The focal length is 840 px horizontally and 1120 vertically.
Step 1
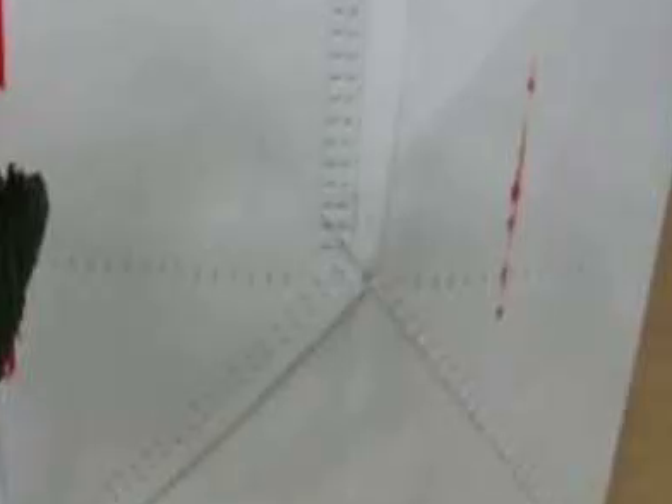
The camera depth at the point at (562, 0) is 225 mm.
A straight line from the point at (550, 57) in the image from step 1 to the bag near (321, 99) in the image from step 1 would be 64 mm long.
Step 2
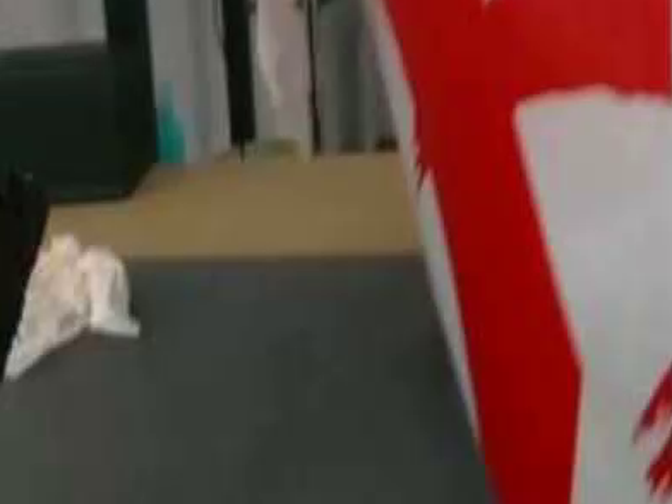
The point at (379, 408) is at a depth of 423 mm.
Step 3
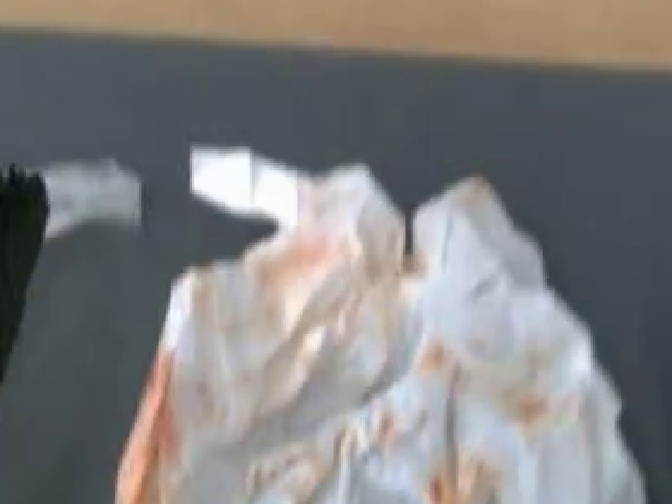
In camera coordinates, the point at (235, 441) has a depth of 139 mm.
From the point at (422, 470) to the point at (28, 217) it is 67 mm.
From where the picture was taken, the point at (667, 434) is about 160 mm away.
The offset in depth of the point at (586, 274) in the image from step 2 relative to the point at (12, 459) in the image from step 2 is -208 mm.
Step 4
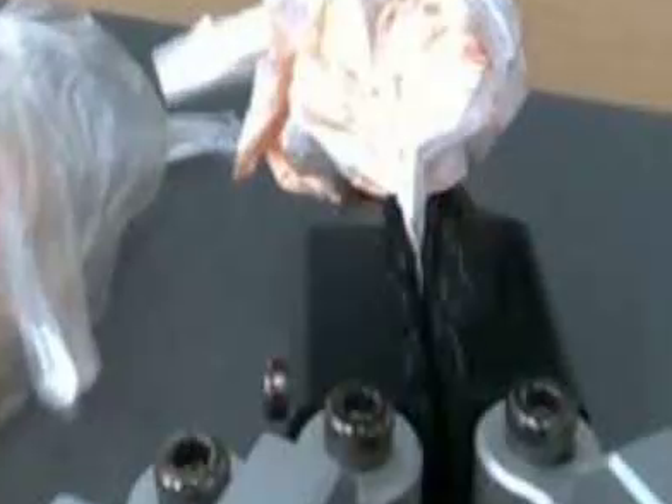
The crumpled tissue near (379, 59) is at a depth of 137 mm.
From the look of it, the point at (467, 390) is 101 mm from the camera.
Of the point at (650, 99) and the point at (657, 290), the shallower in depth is the point at (657, 290).
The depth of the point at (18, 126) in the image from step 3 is 220 mm.
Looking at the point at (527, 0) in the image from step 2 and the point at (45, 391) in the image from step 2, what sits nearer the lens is the point at (527, 0) in the image from step 2.
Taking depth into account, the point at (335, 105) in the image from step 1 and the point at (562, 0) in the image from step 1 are 66 mm apart.
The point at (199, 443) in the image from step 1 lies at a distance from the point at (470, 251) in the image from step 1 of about 90 mm.
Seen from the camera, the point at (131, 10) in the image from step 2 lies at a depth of 924 mm.
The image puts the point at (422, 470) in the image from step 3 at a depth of 133 mm.
